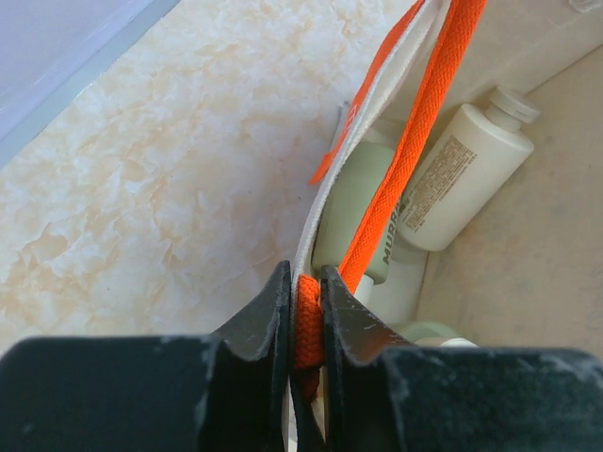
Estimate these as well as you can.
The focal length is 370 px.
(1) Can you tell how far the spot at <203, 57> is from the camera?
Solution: 16.1 inches.
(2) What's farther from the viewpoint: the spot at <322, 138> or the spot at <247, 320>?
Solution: The spot at <322, 138>.
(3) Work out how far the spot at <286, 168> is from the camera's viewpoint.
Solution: 15.4 inches.
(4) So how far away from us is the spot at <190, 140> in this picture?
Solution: 14.9 inches.
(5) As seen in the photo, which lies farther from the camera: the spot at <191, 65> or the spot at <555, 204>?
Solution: The spot at <191, 65>.
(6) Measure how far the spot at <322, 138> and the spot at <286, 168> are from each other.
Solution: 2.2 inches.
